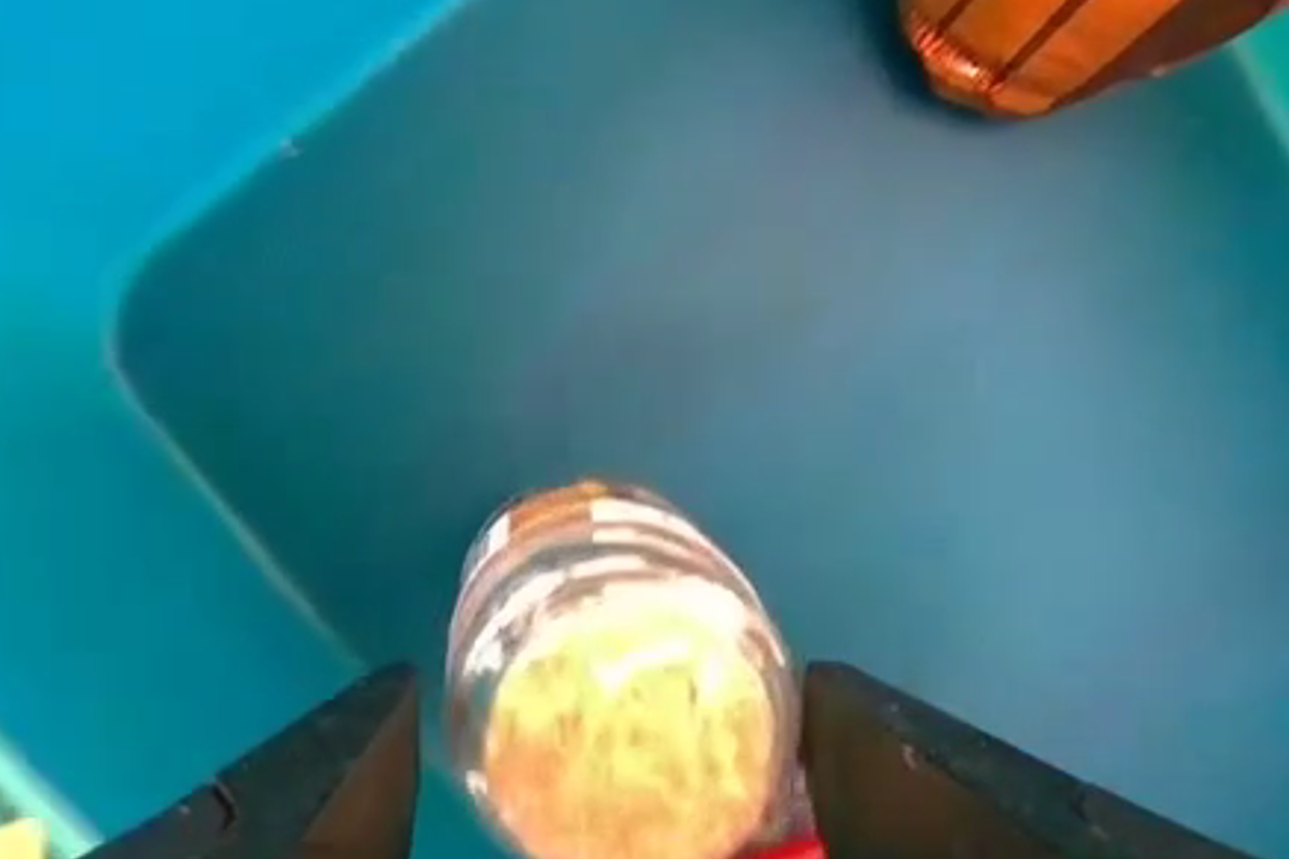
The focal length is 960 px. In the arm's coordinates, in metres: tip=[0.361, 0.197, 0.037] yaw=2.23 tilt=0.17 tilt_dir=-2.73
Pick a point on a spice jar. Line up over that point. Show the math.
Spice jar: pixel (623, 689)
Going straight down, the gripper lands at: (618, 698)
Offset right in the picture ≈ -0.002 m
Offset up in the picture ≈ 0.006 m
Picture right, in the arm's axes = (cos(yaw), sin(yaw)) = (cos(2.23), sin(2.23)) = (-0.612, 0.790)
Picture up, in the arm's axes = (-sin(yaw), cos(yaw)) = (-0.790, -0.612)
Move = offset right × picture right + offset up × picture up = -0.002 × (-0.612, 0.790) + 0.006 × (-0.790, -0.612) = (-0.004, -0.005) m
New position = tip + move = (0.361, 0.197) + (-0.004, -0.005) = (0.357, 0.192) m
Distance to move = √((-0.004)² + (-0.005)²) = 0.006 m
Lined up to begin with (within 0.02 m)? 0.006 < 0.02, so yes
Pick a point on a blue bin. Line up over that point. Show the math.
Blue bin: pixel (178, 281)
Going straight down, the gripper lands at: (618, 698)
Offset right in the picture ≈ -0.061 m
Offset up in the picture ≈ 0.050 m
Picture right, in the arm's axes = (cos(yaw), sin(yaw)) = (cos(2.23), sin(2.23)) = (-0.612, 0.790)
Picture up, in the arm's axes = (-sin(yaw), cos(yaw)) = (-0.790, -0.612)
Move = offset right × picture right + offset up × picture up = -0.061 × (-0.612, 0.790) + 0.050 × (-0.790, -0.612) = (-0.002, -0.079) m
New position = tip + move = (0.361, 0.197) + (-0.002, -0.079) = (0.359, 0.118) m
Distance to move = √((-0.002)² + (-0.079)²) = 0.079 m
Lined up to begin with (within 0.02 m)? 0.079 ≥ 0.02, so no
